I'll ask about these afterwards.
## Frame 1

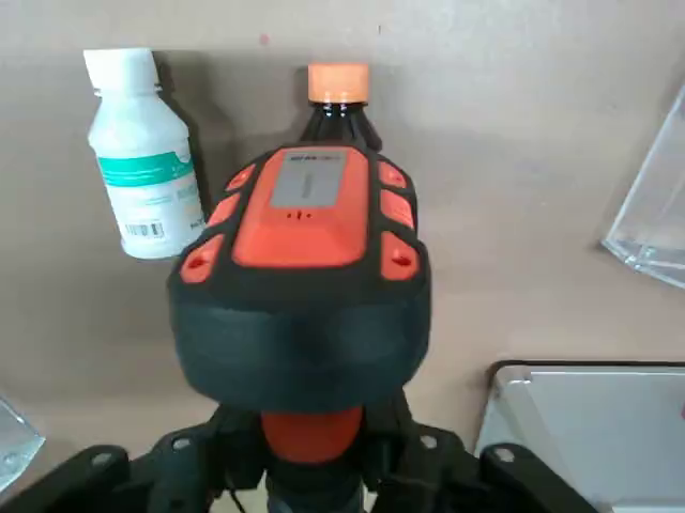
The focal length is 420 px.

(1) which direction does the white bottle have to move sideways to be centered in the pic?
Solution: right
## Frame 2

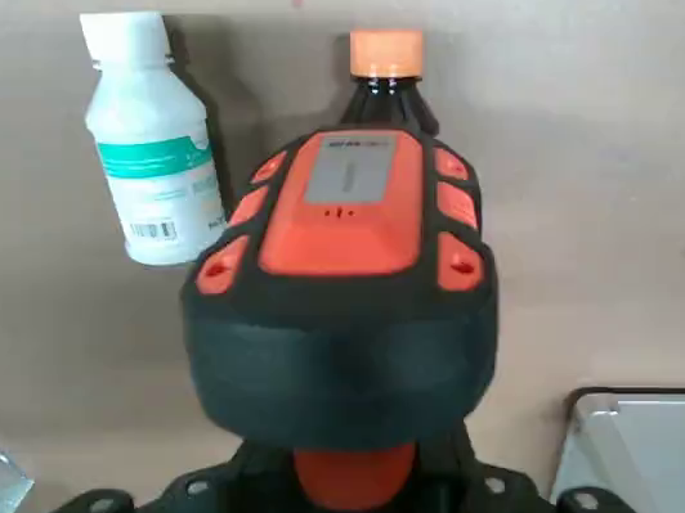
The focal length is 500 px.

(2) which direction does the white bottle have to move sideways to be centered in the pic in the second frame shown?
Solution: right
